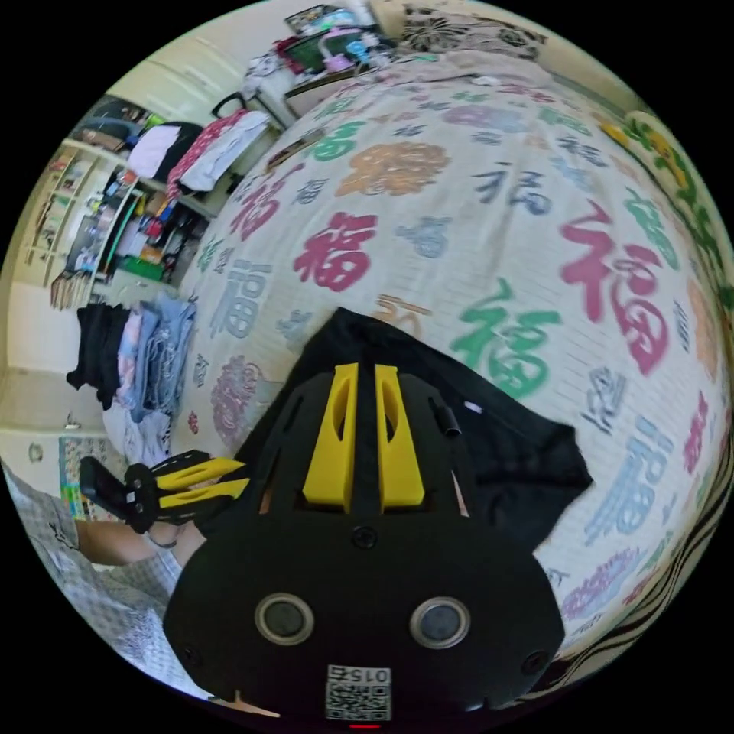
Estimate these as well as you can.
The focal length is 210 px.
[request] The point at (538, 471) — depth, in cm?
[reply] ~14.6 cm
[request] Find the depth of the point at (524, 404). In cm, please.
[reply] ~15.9 cm
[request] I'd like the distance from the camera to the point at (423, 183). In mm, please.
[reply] ~211 mm
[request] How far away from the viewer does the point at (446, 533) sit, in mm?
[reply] ~44 mm
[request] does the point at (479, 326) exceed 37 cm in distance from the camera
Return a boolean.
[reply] false
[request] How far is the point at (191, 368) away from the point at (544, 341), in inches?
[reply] ~22.3 in
